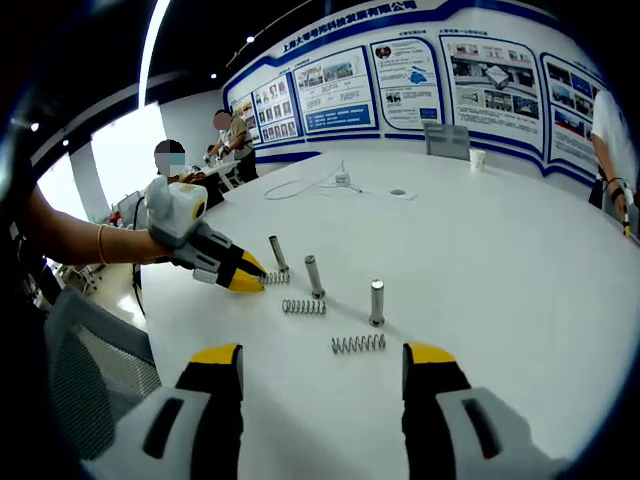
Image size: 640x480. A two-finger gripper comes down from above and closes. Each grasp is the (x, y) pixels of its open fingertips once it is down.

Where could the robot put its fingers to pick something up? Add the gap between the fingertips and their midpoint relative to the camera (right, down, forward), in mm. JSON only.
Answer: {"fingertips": [[362, 314], [390, 297]], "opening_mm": 35, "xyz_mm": [52, 57, 196]}

